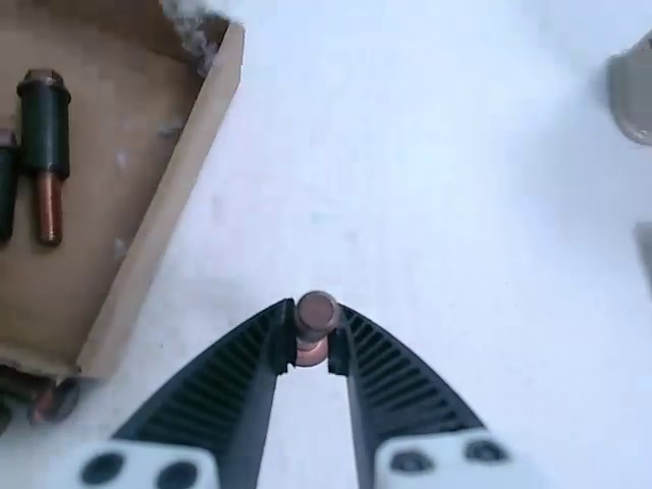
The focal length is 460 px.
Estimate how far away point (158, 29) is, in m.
0.221
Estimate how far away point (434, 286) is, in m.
0.231
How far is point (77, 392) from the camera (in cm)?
17.9
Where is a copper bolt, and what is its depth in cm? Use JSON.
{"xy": [48, 183], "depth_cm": 19.2}
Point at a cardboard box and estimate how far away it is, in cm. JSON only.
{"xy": [71, 297], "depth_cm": 18.9}
